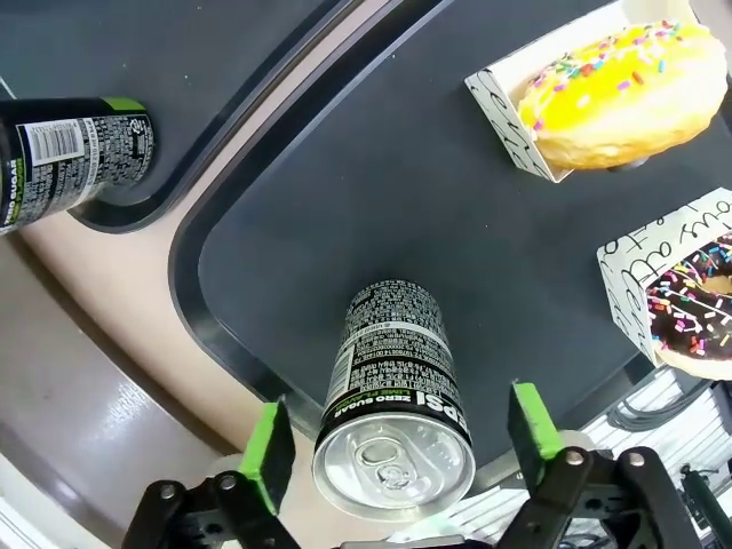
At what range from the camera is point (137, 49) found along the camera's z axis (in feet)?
0.580

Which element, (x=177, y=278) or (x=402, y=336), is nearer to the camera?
(x=402, y=336)

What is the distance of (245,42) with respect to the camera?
17.6 cm

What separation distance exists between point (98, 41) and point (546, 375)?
1.104 ft

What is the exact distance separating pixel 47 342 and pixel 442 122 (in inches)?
12.44

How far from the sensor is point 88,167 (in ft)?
0.459

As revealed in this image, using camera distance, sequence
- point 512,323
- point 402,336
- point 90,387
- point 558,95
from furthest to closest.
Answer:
point 90,387
point 512,323
point 402,336
point 558,95

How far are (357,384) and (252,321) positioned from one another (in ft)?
0.397

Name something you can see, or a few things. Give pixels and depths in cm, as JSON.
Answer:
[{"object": "can", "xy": [396, 382], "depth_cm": 12.6}]

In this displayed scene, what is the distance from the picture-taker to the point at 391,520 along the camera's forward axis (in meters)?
0.125

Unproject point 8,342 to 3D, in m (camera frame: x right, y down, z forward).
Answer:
(-0.307, 0.053, 0.258)

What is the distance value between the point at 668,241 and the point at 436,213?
0.419 feet

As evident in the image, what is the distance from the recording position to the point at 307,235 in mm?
213

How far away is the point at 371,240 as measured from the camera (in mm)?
212

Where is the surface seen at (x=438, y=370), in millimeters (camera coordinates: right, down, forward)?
(25, 31, 140)

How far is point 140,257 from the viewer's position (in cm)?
22.4

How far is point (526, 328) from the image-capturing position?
0.745ft

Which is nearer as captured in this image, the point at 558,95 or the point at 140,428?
the point at 558,95
